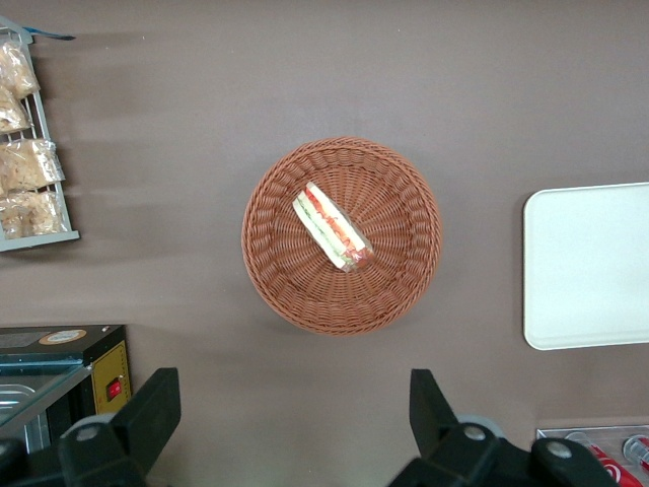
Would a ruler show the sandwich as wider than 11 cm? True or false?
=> false
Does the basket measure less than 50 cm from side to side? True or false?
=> true
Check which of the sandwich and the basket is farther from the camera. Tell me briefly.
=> As for the sandwich and the basket, the farther away is the basket.
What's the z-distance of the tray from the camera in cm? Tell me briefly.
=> The tray appears at a camera distance of 63.8 cm.
